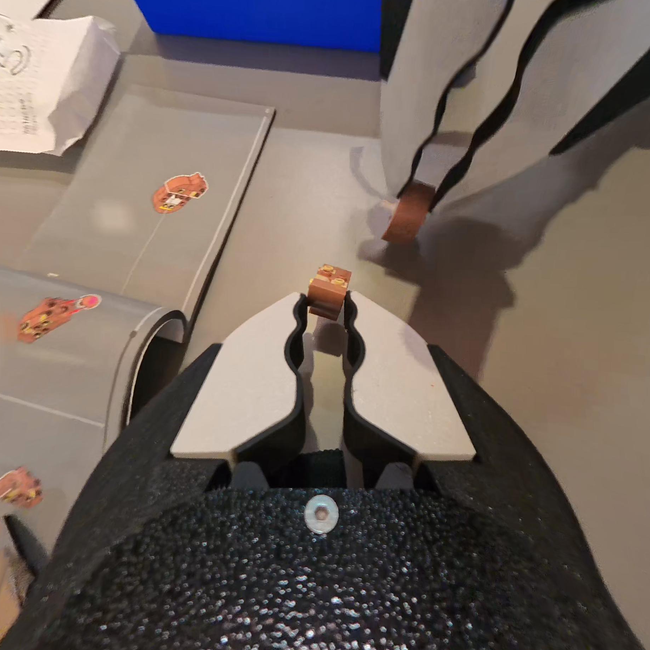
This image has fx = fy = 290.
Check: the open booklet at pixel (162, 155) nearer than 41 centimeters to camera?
yep
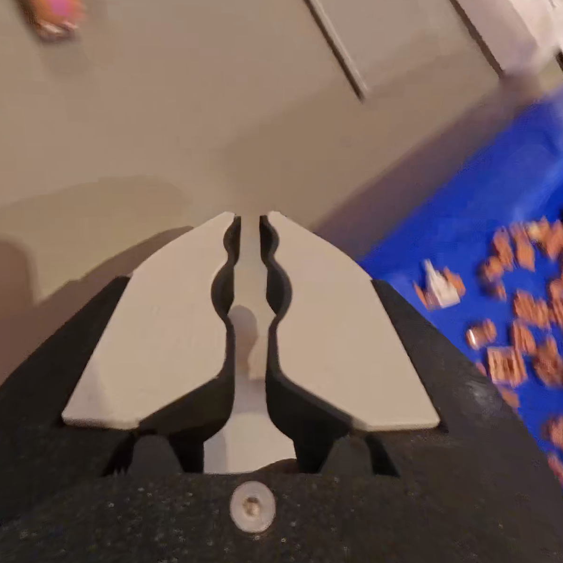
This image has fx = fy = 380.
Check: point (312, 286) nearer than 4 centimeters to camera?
nope
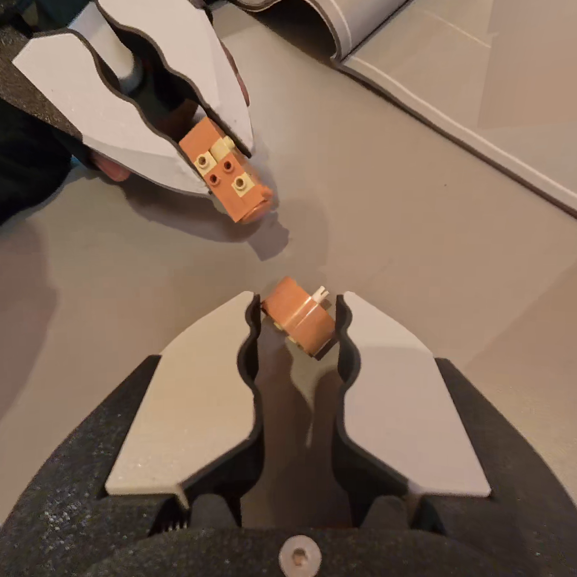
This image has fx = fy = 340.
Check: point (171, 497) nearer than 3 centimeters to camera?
nope
